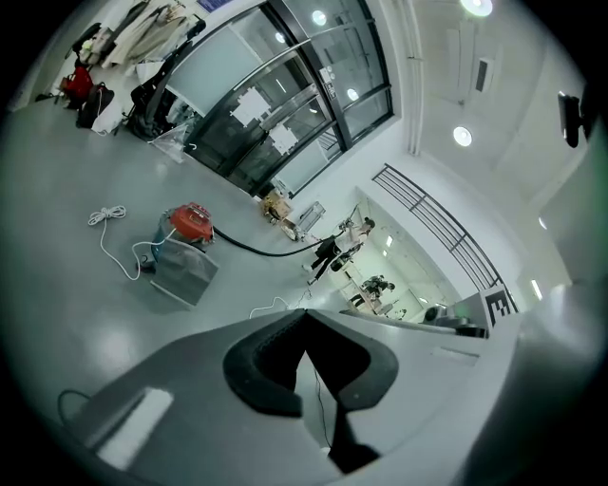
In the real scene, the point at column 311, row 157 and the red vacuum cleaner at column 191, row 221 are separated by 3.27 m, point to point.
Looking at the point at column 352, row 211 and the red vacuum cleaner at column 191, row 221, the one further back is the point at column 352, row 211.
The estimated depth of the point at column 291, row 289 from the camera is 1.83 m.
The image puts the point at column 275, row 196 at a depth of 3.04 m.
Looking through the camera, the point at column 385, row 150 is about 3.77 m away.
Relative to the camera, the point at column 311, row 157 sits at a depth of 3.15 m.
